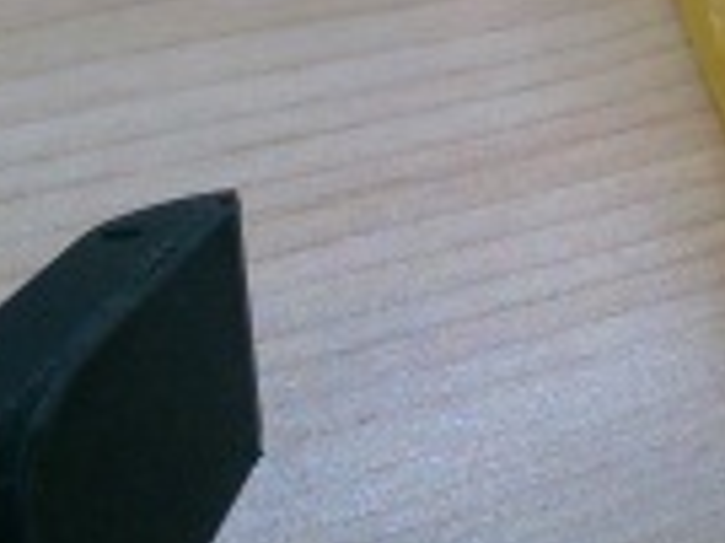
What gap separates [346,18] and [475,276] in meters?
0.04

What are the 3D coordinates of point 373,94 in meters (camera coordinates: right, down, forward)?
(0.002, -0.023, 0.151)

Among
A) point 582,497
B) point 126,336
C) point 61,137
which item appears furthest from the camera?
point 61,137

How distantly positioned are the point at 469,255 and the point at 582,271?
0.01 m

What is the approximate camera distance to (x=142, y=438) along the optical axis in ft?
0.27

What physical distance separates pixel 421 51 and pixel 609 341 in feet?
0.16

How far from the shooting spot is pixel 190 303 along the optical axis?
8.7 centimetres

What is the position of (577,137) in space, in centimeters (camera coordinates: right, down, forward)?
(2.7, -1.7, 14.5)

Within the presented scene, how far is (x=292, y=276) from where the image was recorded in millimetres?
137

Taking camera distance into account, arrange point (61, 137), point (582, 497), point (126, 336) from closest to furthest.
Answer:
point (126, 336)
point (582, 497)
point (61, 137)

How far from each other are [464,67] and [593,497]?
61 mm

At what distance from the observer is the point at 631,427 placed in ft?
0.40

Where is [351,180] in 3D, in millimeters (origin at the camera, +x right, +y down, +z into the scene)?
(-1, -11, 144)

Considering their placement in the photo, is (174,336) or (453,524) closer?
(174,336)

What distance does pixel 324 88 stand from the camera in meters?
0.15

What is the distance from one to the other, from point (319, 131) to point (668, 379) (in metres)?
0.05

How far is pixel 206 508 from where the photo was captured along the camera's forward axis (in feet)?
0.30

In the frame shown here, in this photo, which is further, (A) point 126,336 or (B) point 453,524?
(B) point 453,524

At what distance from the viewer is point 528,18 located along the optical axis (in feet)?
0.51

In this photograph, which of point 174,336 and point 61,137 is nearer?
point 174,336

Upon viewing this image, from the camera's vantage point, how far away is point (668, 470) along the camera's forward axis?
0.12 metres

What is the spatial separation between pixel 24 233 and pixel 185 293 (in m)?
0.06

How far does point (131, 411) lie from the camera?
80 mm
